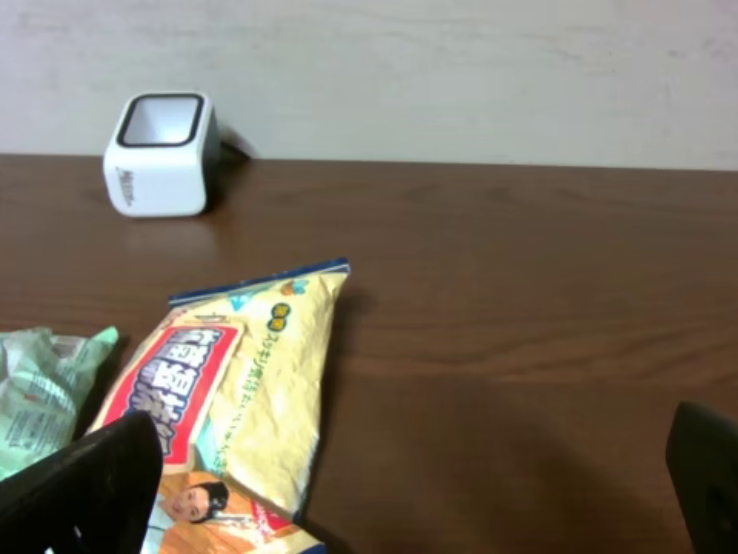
How far back from the lens is the green packet at 29,368? No need to be exact. Answer: Roughly 26 centimetres.
Checking alignment with the green packet at 29,368: does the arm go left or right? Answer: Left.
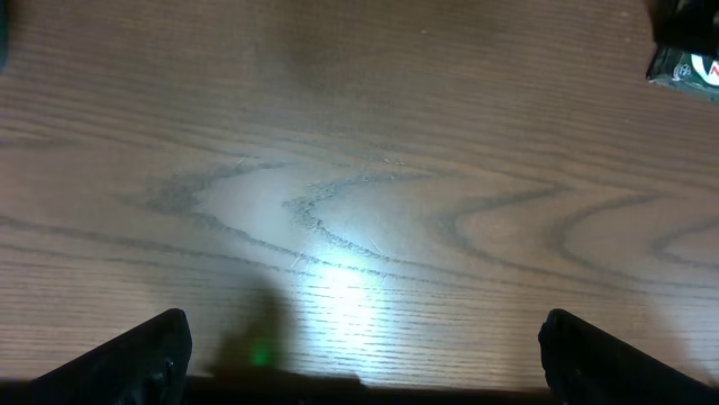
How far back from the lens is the small dark green Zam-Buk pack at 685,63? No need to be exact. Answer: Roughly 25 centimetres.
Checking alignment with the small dark green Zam-Buk pack at 685,63: does the arm go left or right? Answer: Right.
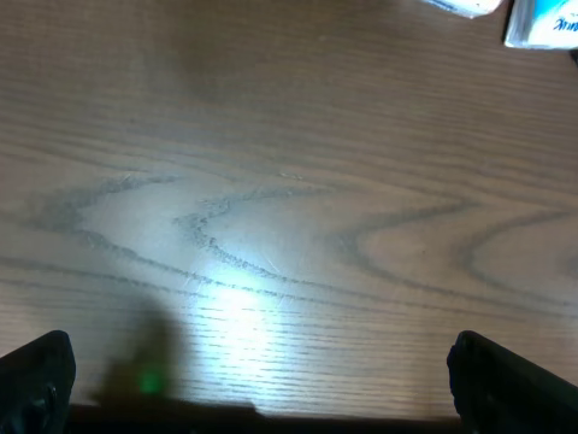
How far back from the lens is the packet at 553,24? No need to be exact. Answer: Roughly 23 centimetres.
Checking alignment with the packet at 553,24: does the arm go left or right? Answer: Right.
